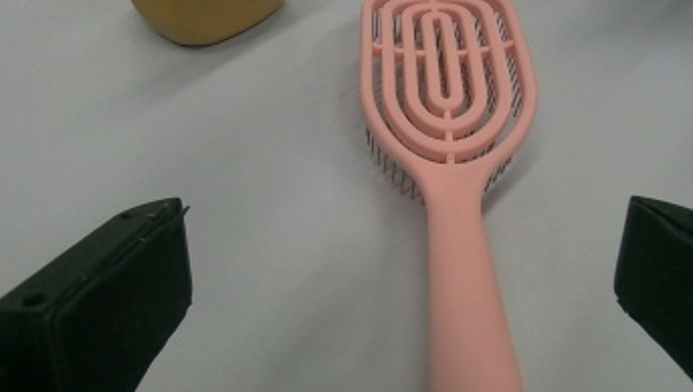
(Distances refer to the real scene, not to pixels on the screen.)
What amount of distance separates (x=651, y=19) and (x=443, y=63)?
0.565ft

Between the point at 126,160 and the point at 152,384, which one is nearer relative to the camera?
the point at 152,384

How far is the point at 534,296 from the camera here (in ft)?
0.558

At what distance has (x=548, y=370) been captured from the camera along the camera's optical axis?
0.511 feet

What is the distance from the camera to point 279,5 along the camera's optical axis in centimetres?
24.7

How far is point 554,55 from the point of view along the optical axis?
0.800 feet

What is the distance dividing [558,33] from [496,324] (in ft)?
0.649

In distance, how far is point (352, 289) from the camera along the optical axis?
16.9 cm

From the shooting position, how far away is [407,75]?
0.185m

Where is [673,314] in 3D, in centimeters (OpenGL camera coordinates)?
(5.7, -2.0, -7.4)

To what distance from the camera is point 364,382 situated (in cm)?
15.2

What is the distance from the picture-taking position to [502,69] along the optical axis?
0.184 m

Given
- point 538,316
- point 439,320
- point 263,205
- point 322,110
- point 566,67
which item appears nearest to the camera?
point 439,320

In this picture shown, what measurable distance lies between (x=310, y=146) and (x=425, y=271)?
0.077 m

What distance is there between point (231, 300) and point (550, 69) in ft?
0.667

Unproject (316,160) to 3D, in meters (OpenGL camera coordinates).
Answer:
(-0.014, 0.016, -0.199)

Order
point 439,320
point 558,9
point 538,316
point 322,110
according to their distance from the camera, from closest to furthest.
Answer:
point 439,320
point 538,316
point 322,110
point 558,9

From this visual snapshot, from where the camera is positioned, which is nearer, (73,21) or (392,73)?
(392,73)

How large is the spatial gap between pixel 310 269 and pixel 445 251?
53 millimetres

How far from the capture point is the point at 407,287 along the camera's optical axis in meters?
0.170

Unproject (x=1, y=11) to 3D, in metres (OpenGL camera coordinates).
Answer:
(-0.191, 0.102, -0.243)

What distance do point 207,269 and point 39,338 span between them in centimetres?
11.7

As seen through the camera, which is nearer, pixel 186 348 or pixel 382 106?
pixel 186 348
